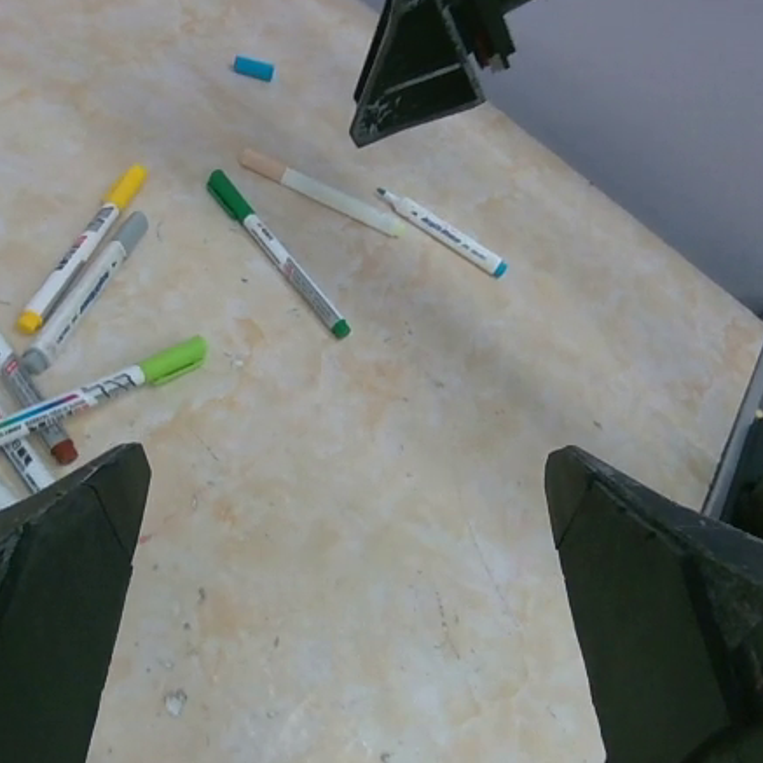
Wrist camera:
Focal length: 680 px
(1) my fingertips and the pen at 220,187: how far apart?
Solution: 12.9in
